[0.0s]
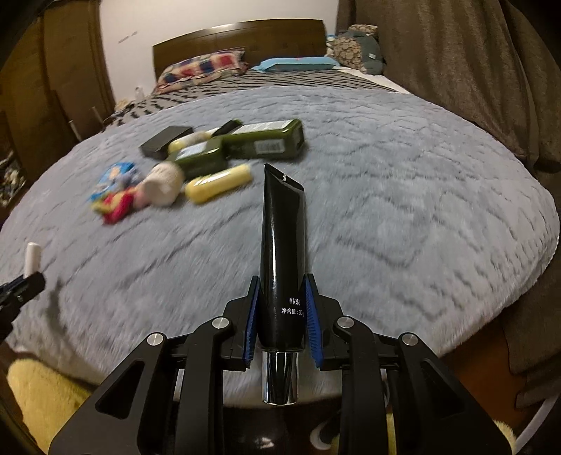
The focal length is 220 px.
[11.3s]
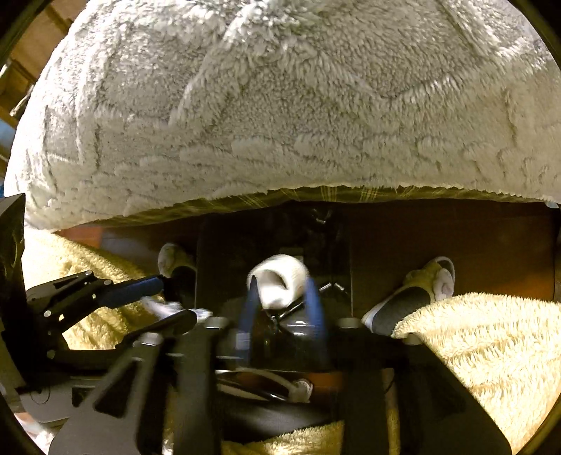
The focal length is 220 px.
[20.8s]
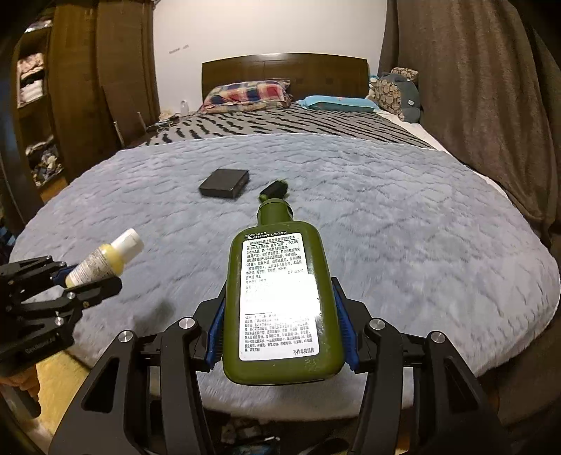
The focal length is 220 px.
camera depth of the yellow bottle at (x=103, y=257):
128 mm
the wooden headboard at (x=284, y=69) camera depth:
1459 mm
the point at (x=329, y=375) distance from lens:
63 mm
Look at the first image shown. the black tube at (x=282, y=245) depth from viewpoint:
118 mm
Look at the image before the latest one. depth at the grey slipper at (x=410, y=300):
320 mm
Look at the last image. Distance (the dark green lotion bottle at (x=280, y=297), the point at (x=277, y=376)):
32 mm
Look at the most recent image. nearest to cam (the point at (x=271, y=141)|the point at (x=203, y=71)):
the point at (x=271, y=141)
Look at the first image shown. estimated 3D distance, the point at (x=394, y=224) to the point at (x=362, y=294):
62 mm
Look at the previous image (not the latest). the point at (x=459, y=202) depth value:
377 mm
